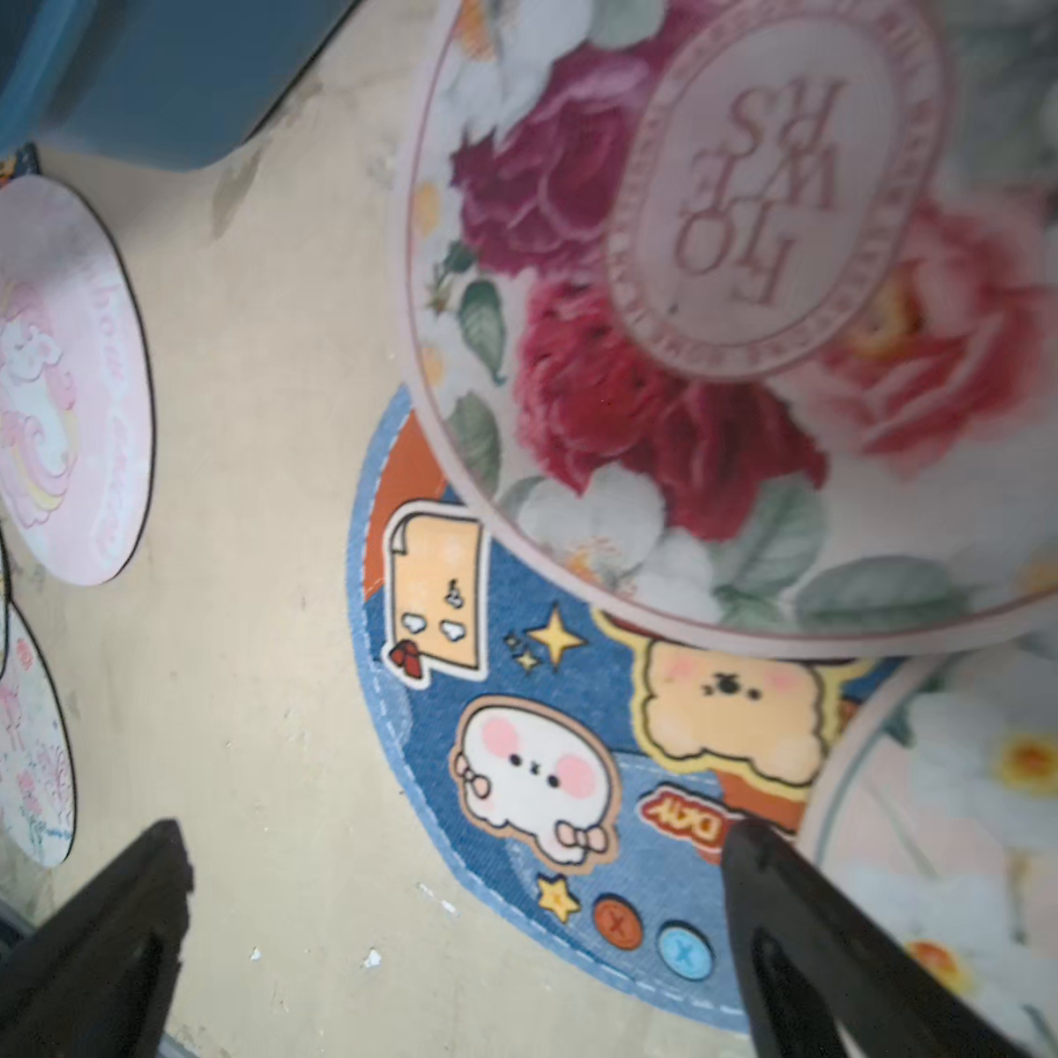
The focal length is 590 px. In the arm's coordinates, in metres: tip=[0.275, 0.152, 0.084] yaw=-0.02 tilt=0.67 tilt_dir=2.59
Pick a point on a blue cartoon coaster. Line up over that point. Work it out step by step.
Blue cartoon coaster: at (537, 752)
Going straight down, the gripper lands at: (614, 701)
Error right in the picture ≈ -0.022 m
Error up in the picture ≈ -0.019 m
Picture right, in the arm's axes = (cos(yaw), sin(yaw)) = (cos(-0.02), sin(-0.02)) = (1.000, -0.020)
Picture up, in the arm's axes = (-sin(yaw), cos(yaw)) = (0.020, 1.000)
Move = error right · picture right + error up · picture up = -0.022 · (1.000, -0.020) + (-0.019) · (0.020, 1.000) = (-0.022, -0.019) m
Target = tip + move = (0.275, 0.152) + (-0.022, -0.019) = (0.253, 0.133) m
Distance to move = √((-0.022)² + (-0.019)²) = 0.029 m
Lined up before moving (within 0.02 m)? 0.029 ≥ 0.02, so no
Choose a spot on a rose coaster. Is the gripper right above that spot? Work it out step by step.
Rose coaster: at (812, 302)
Going straight down, the gripper lands at: (614, 701)
Error right in the picture ≈ 0.037 m
Error up in the picture ≈ 0.088 m
Picture right, in the arm's axes = (cos(yaw), sin(yaw)) = (cos(-0.02), sin(-0.02)) = (1.000, -0.020)
Picture up, in the arm's axes = (-sin(yaw), cos(yaw)) = (0.020, 1.000)
Move = error right · picture right + error up · picture up = 0.037 · (1.000, -0.020) + 0.088 · (0.020, 1.000) = (0.039, 0.087) m
Target = tip + move = (0.275, 0.152) + (0.039, 0.087) = (0.314, 0.239) m
Distance to move = √(0.039² + 0.087²) = 0.095 m
Lined up (within 0.02 m)? 0.095 ≥ 0.02, so no
